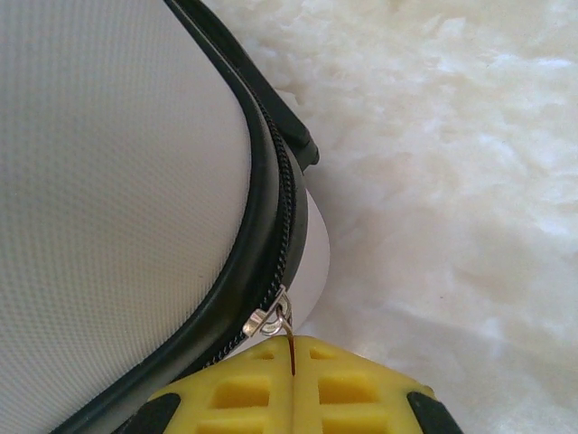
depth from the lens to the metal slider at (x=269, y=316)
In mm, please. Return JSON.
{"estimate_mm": 86}

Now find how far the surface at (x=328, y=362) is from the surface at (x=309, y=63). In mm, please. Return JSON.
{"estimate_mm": 214}

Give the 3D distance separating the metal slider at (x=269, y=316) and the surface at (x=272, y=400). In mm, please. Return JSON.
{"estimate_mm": 26}

